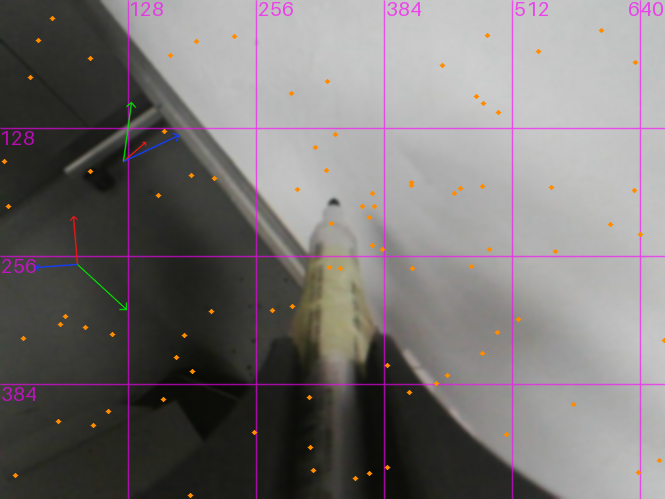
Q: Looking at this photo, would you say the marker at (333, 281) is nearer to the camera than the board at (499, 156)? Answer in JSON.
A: {"answer": true}
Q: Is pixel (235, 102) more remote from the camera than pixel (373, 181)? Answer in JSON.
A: {"answer": true}
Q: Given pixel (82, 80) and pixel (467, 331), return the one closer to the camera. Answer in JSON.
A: {"answer": "pixel (467, 331)"}
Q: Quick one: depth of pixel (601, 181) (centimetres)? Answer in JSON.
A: {"answer_cm": 17.6}
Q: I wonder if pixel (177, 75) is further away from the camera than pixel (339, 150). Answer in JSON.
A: {"answer": true}
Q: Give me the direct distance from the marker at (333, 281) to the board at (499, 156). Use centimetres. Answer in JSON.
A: {"answer_cm": 9.8}
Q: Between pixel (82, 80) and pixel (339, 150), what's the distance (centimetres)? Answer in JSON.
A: {"answer_cm": 99.9}
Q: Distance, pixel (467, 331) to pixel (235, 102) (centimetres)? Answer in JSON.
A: {"answer_cm": 17.5}
